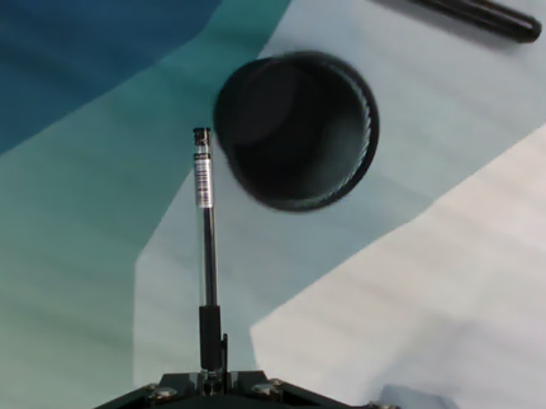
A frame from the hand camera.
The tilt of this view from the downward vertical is 18°.
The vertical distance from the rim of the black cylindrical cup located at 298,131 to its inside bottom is 3.7 in.
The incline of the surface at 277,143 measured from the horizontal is 1°.
